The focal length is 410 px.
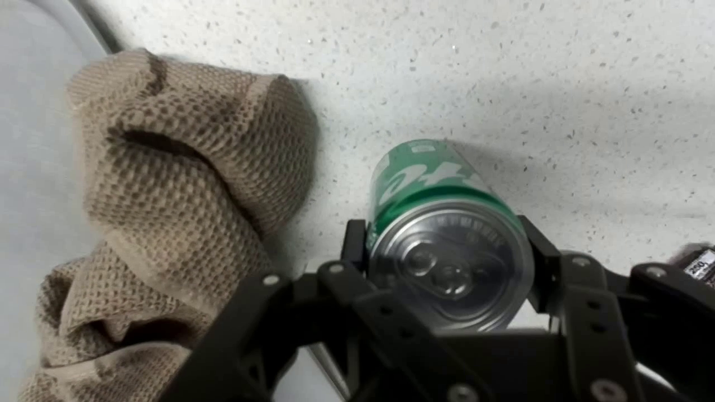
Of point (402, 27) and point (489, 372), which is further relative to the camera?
point (402, 27)

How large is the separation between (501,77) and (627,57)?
0.216 ft

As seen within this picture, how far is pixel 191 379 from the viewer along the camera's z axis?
0.264 feet

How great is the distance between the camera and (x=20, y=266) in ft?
0.876

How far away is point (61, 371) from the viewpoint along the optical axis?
0.733 ft

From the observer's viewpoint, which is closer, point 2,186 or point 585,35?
point 585,35

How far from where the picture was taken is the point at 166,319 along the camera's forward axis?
0.843 ft

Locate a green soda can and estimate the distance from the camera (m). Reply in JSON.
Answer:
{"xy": [424, 173], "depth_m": 0.158}

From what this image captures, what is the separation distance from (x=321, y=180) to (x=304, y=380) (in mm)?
164

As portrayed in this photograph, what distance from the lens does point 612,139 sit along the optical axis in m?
0.235

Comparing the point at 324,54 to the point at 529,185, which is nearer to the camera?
the point at 324,54

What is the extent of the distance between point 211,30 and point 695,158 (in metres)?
0.283

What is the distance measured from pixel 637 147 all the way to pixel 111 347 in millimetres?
323

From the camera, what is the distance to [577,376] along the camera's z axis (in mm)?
72

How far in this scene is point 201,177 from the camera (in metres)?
0.191

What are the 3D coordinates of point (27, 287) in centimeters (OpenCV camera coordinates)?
(-22.4, 6.1, 27.4)

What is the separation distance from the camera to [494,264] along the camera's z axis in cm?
14.1

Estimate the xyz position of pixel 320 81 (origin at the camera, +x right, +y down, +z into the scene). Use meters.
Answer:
(-0.022, -0.063, 0.223)
